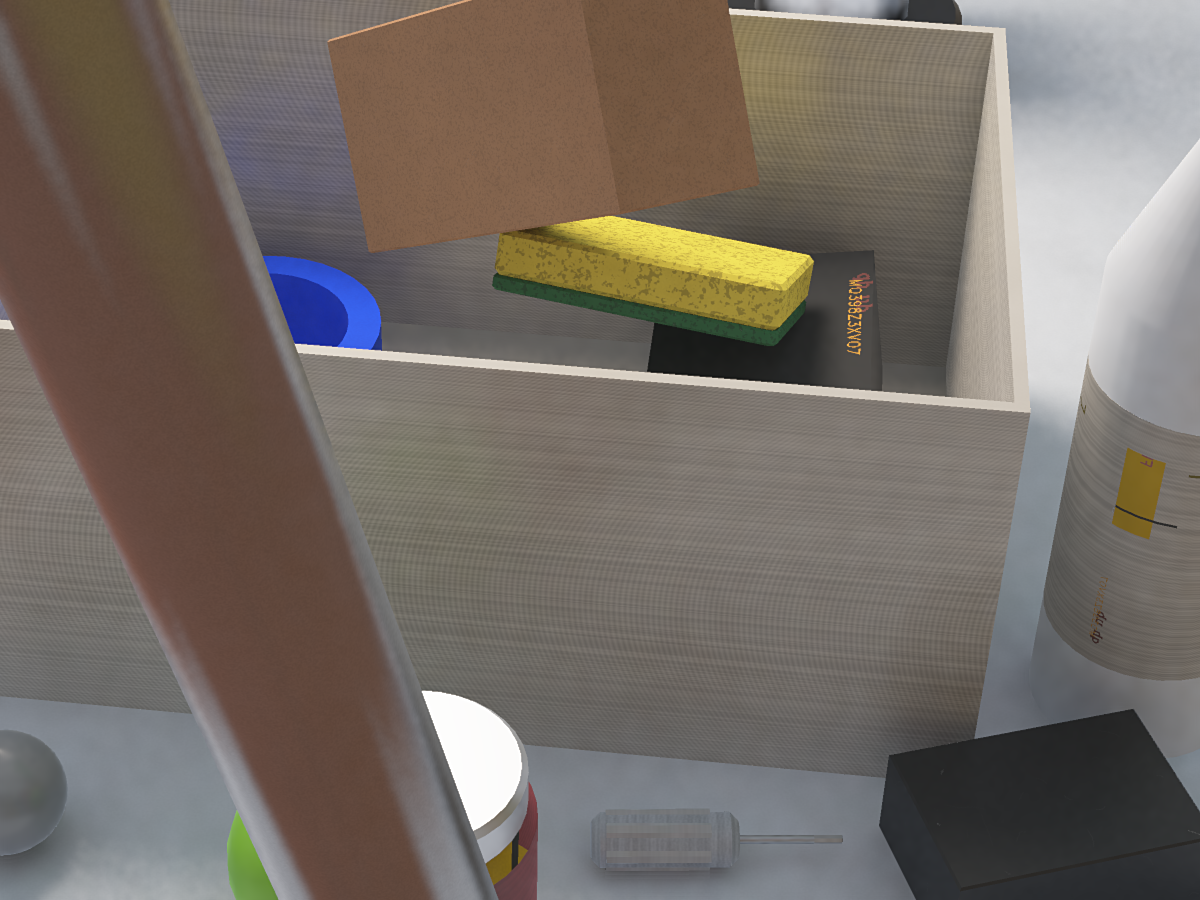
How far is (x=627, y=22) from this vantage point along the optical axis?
796 millimetres

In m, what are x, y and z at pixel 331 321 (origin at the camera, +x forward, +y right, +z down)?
(1.017, -0.116, -0.055)

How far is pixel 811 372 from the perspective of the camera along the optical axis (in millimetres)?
930

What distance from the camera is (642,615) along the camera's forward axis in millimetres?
823

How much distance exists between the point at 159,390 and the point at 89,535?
0.420 m

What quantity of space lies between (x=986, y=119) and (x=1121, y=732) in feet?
0.868

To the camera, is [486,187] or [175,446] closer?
[175,446]

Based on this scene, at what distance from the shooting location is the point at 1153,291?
30.05 inches

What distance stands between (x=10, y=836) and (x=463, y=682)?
0.166 meters

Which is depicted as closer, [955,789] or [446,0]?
[955,789]

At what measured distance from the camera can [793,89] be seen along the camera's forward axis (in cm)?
97.8

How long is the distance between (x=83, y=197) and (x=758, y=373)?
22.07 inches

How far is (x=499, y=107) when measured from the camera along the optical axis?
829 millimetres

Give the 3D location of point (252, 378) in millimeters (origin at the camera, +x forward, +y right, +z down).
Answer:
(431, -63, -13)

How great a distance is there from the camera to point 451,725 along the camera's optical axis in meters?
0.673

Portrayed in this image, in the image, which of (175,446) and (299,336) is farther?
(299,336)

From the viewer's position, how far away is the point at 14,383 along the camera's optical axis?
788mm
